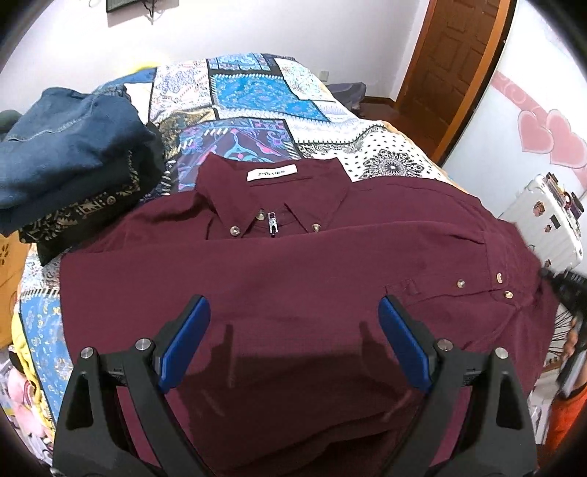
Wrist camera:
[INFO] pixel (396,389) z distance from camera: 12.8 centimeters
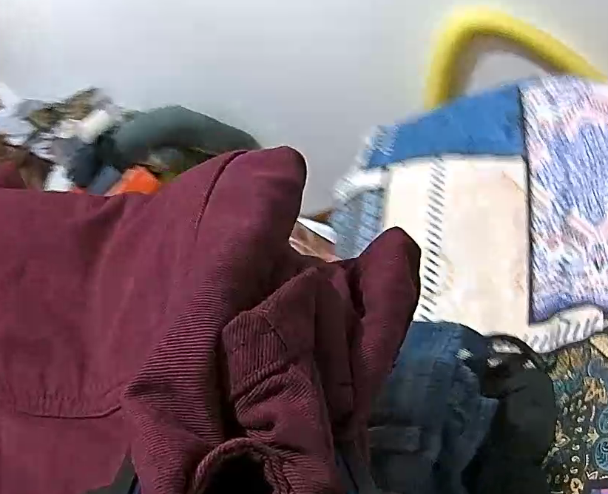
[INFO] pixel (178,27) z distance from camera: 131.8 centimeters
